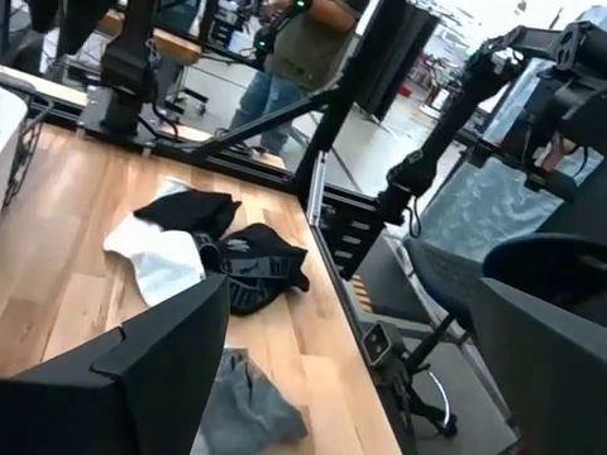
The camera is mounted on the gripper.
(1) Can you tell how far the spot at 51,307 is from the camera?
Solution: 41.4 cm
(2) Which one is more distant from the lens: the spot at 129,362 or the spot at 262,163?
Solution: the spot at 262,163
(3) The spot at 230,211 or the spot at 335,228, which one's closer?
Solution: the spot at 230,211
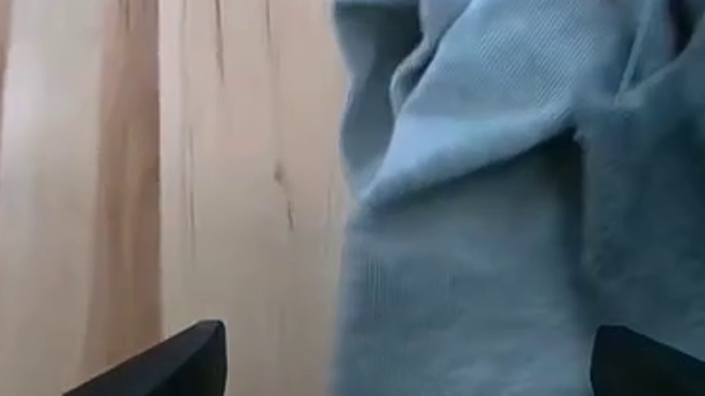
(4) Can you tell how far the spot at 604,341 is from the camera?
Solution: 10.2 cm
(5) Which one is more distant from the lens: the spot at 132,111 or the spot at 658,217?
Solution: the spot at 132,111
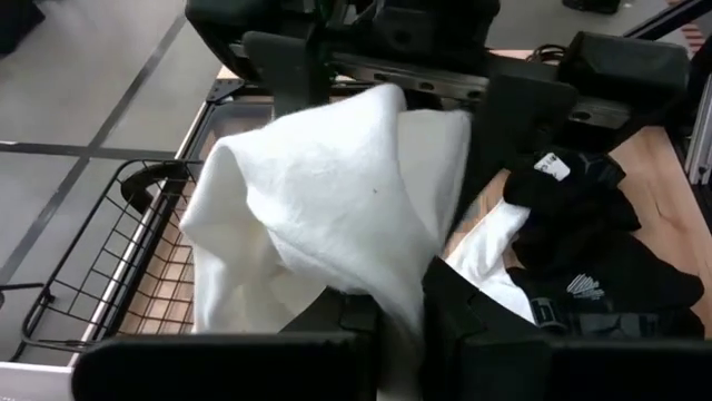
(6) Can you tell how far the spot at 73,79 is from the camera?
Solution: 236.2 cm
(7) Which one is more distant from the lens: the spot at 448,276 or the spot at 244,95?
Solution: the spot at 244,95
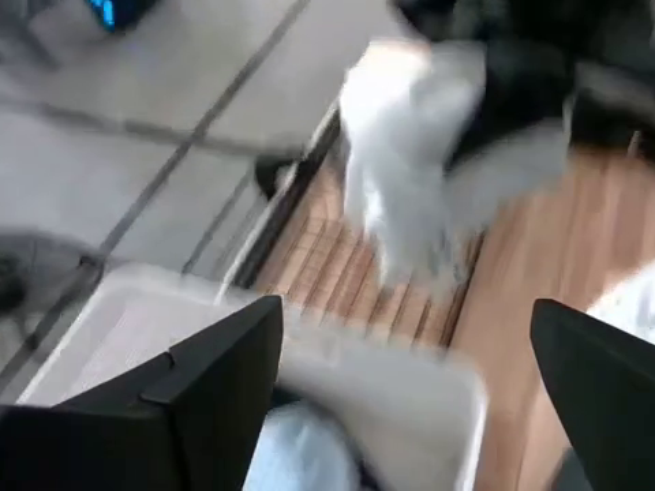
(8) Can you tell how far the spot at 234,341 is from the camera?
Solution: 8.0 cm
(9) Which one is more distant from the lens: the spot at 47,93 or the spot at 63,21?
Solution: the spot at 63,21
